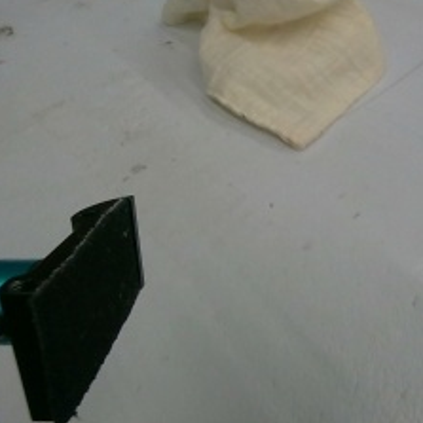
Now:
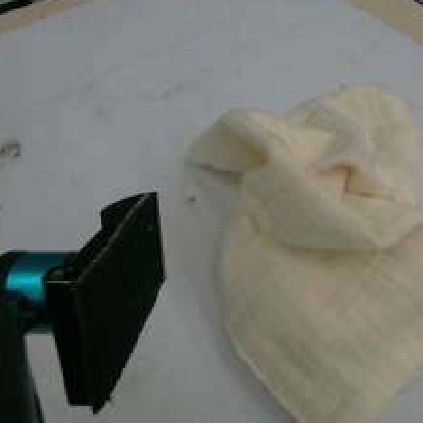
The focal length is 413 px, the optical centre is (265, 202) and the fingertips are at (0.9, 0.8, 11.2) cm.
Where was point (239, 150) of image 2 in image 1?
out of view
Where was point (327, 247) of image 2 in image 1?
[277, 18]
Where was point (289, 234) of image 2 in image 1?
[249, 4]
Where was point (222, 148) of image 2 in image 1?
out of view
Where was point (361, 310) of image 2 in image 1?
[308, 60]
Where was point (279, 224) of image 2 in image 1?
out of view
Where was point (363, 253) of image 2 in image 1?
[305, 28]
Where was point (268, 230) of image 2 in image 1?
[232, 25]
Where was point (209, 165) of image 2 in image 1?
[180, 19]
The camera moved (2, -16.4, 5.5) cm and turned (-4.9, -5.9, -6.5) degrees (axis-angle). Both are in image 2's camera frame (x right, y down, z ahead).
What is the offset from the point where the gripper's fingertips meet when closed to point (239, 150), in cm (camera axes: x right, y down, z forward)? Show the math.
In image 1: out of view, so can't triangulate
Depth by eye ≈ 25.6 cm
Right of the camera = (x − centre x) × depth / focal length = (239 − 265) × 25.6 / 413 = -1.6 cm
Down from the camera = (y − centre y) × depth / focal length = (150 − 202) × 25.6 / 413 = -3.2 cm
Offset = (right, down, depth) − fingertips = (-1.6, -3.2, 25.6) − (0.9, 0.8, 11.2) = (-2.5, -4.0, 14.4) cm
Between the fingers? no
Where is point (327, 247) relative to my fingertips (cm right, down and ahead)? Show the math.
In image 1: (277, 18)
Lens distortion: small
Without the rotation = (277, 18) rotated by (4.9, 5.9, 6.5) degrees = (345, -23)
Disparity in y = -23 − 247 = -270 px
Pixels from centre = -23 − 202 = -225 px
Depth = (focal length × move down − pixels from centre × move ahead) / disparity = (413 × (-16.4) − (-225) × 5.5) / (-270) = (-6773.2 − (-1237.5)) / (-270) = -5535.7 / (-270) = 20.5 cm
Right of the camera = (x − centre x) × depth / focal length = (327 − 265) × 20.5 / 413 = 3.1 cm
Down from the camera = (y − centre y) × depth / focal length = (247 − 202) × 20.5 / 413 = 2.2 cm
Offset = (right, down, depth) − fingertips = (3.1, 2.2, 20.5) − (0.9, 0.8, 11.2) = (2.2, 1.4, 9.3) cm
Between the fingers? no
